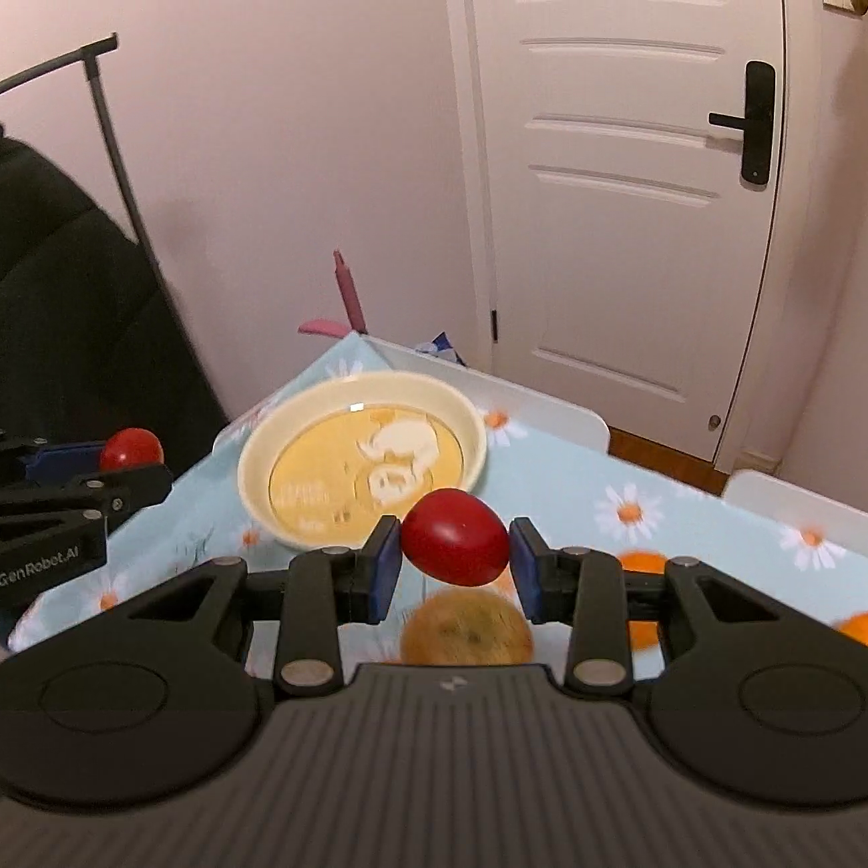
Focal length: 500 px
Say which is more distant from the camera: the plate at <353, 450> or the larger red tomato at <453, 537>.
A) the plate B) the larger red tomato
A

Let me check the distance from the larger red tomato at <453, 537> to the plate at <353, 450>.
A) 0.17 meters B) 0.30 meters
B

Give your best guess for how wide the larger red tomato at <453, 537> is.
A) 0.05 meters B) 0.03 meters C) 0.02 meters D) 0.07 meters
B

